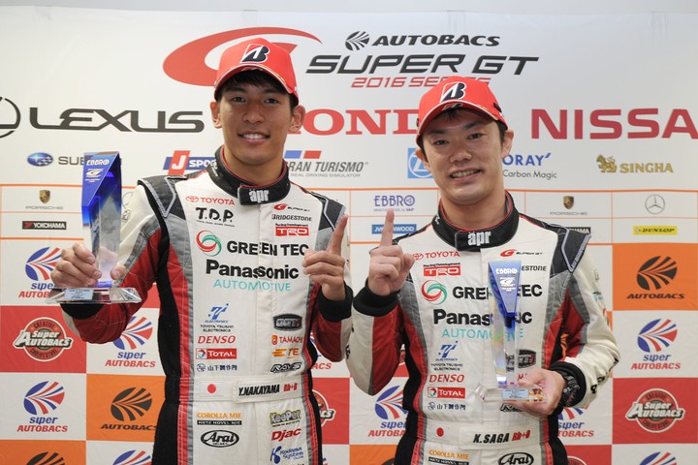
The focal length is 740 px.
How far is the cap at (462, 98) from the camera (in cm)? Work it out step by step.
Opposite edges: (416, 124), (501, 107)
Real size ≈ 16.7 cm
Size in the image = sqrt((501 - 416)^2 + (124 - 107)^2) = 87 px
Depth = focal length * real size / size in the image = 740 * 16.7 / 87 = 142.0 cm
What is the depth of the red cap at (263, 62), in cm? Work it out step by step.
Opposite edges: (214, 81), (296, 81)
Real size ≈ 16.4 cm
Size in the image = 296 - 214 = 82 px
Depth = focal length * real size / size in the image = 740 * 16.4 / 82 = 148.0 cm
